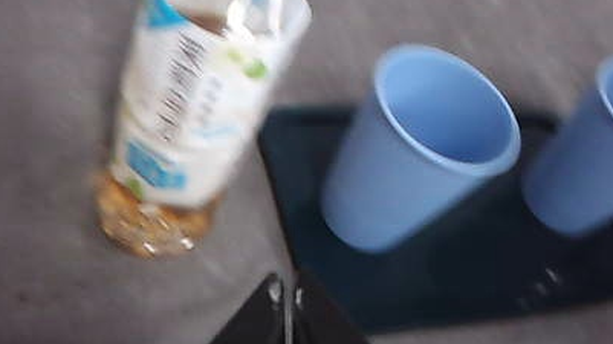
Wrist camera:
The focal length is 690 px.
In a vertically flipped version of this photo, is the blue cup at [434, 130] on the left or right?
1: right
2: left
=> 1: right
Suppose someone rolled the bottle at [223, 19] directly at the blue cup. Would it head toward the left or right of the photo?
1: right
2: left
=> 1: right
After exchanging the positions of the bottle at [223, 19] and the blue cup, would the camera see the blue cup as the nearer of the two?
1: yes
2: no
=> 1: yes
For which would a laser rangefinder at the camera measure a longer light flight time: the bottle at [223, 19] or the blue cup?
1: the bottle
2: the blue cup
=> 2: the blue cup
